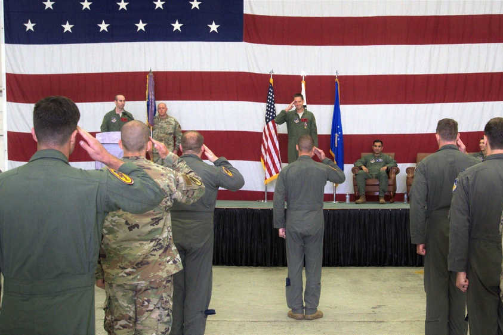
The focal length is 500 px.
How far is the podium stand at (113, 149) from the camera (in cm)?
510.2
